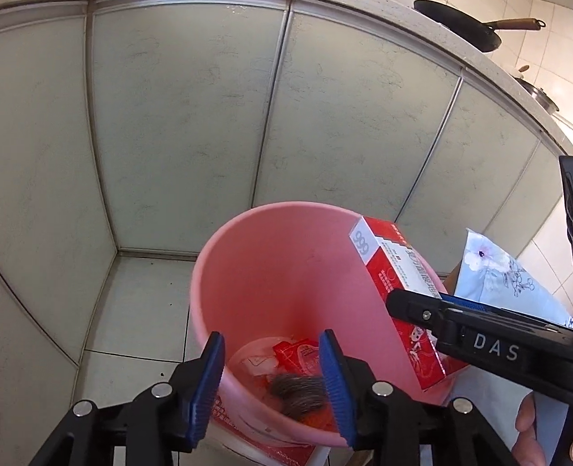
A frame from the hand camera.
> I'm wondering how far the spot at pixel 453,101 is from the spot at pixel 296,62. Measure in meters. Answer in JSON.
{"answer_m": 0.366}
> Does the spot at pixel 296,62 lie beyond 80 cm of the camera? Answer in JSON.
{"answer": false}
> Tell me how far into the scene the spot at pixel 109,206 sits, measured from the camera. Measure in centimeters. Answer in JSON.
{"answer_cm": 60.0}
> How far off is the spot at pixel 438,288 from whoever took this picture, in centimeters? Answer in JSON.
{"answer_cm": 22.4}
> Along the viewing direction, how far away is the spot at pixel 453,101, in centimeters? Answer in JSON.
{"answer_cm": 50.2}
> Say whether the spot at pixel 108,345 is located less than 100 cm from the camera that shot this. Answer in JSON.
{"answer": true}
